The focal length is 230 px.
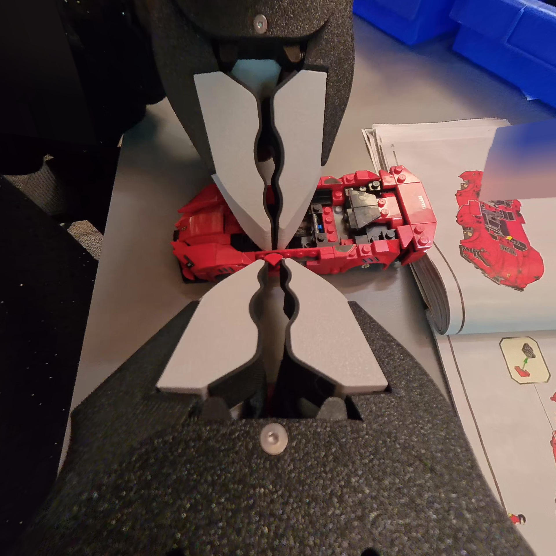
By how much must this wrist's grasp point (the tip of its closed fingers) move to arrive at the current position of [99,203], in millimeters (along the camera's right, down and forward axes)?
(-194, -73, 111)

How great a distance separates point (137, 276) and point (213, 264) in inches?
2.68

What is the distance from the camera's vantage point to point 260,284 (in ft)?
0.345

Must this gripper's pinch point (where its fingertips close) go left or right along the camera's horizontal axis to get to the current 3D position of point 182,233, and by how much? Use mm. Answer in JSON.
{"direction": "left", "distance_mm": 63}

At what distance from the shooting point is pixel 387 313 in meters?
0.154

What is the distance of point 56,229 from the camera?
7.80 inches

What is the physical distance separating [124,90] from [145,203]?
9.0cm

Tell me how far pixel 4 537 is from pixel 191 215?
0.193 metres

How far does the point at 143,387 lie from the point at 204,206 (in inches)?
4.95

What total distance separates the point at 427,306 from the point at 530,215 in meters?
0.105

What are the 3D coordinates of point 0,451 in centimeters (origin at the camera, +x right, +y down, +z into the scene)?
(-15.0, 9.3, 12.6)

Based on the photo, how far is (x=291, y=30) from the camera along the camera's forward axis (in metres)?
0.101

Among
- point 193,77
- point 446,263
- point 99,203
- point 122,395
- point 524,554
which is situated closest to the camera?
point 524,554

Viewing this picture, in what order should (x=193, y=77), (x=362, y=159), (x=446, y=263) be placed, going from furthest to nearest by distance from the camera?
(x=362, y=159)
(x=446, y=263)
(x=193, y=77)

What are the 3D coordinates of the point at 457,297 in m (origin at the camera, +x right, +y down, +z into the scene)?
(0.102, 0.011, 0.133)

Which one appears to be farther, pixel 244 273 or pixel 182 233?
pixel 182 233

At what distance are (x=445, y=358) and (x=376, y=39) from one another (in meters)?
0.360

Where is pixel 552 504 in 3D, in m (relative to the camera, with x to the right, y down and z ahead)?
(0.134, 0.111, 0.114)

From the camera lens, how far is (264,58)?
117mm

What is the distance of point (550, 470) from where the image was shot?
11.9 cm

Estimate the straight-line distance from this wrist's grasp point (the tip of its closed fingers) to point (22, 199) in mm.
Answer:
212

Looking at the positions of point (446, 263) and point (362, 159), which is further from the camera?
point (362, 159)

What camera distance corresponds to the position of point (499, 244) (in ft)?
0.496

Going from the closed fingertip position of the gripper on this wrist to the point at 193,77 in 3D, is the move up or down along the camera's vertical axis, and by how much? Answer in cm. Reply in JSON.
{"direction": "up", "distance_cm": 8.0}

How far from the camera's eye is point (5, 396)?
0.442ft

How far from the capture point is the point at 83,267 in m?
0.198

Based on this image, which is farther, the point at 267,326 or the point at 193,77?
the point at 267,326
